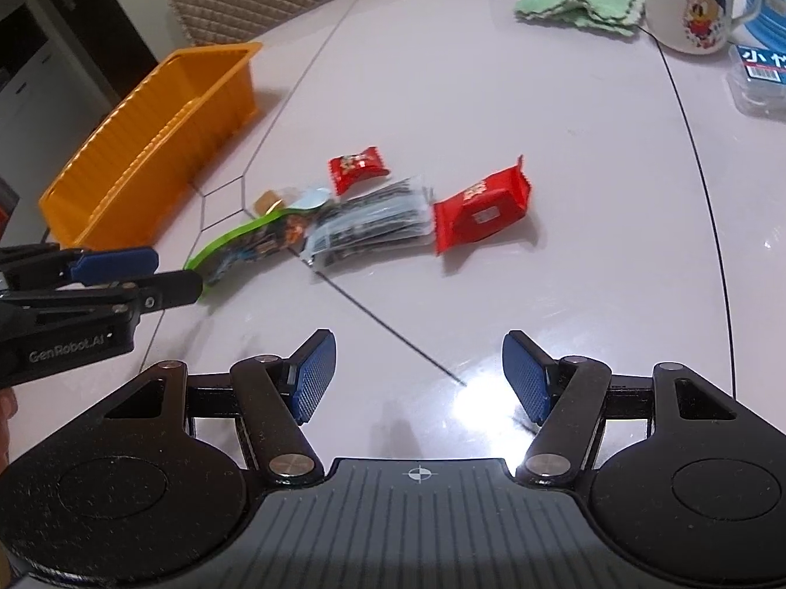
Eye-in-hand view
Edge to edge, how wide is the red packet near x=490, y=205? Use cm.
Just about 3.1 cm.
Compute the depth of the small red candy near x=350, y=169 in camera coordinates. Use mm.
It's about 306 mm away.
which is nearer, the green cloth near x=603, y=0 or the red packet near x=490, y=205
That would be the red packet.
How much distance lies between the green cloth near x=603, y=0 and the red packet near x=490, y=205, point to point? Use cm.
Roughly 26.9 cm.
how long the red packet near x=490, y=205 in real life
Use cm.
Around 6.0 cm long.
